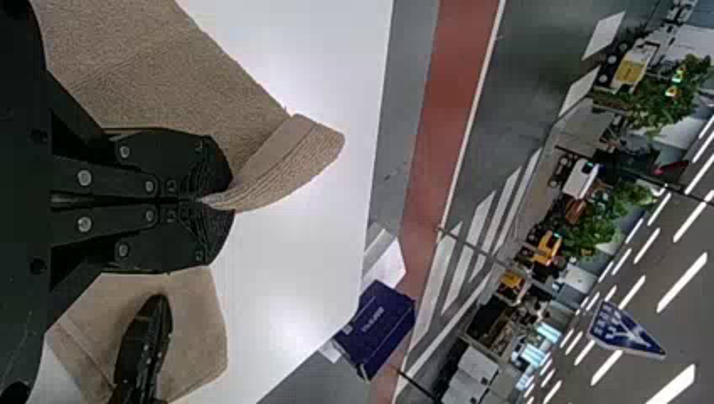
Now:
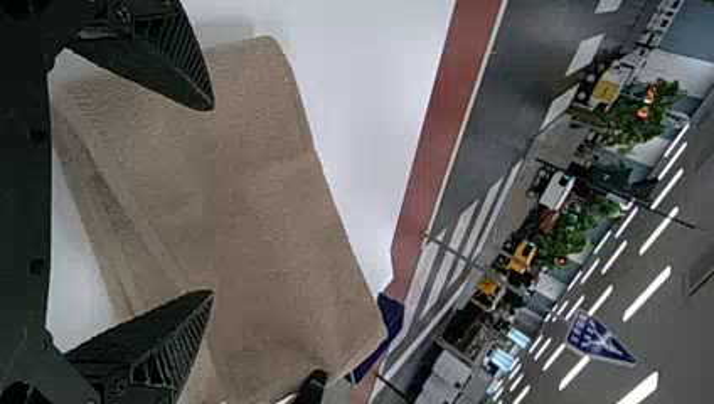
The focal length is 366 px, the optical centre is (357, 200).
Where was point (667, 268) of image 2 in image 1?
[703, 255]
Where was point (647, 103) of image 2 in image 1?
[676, 82]
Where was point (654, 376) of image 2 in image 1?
[690, 369]
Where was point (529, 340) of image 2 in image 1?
[560, 335]
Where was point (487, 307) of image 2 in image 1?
[512, 301]
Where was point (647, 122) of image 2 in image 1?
[676, 101]
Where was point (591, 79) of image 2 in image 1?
[613, 61]
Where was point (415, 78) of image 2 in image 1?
[358, 54]
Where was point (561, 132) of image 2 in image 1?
[583, 117]
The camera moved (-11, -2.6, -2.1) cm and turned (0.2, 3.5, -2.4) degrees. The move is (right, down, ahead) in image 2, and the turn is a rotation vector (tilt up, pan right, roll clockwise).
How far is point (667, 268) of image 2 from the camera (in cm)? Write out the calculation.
Match in image 1: (703, 255)
Lens distortion: small
Without the rotation = (703, 255) rotated by (-0.2, -3.5, 2.4) degrees = (661, 267)
Disparity in x = 661 − 667 = -6 px, too small to triangulate
Depth ≈ 541.0 cm
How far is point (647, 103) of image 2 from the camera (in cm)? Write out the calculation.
Match in image 1: (676, 82)
Lens distortion: small
Without the rotation = (676, 82) rotated by (-0.2, -3.5, 2.4) degrees = (643, 101)
Disparity in x = 643 − 647 = -4 px, too small to triangulate
Depth ≈ 737.7 cm
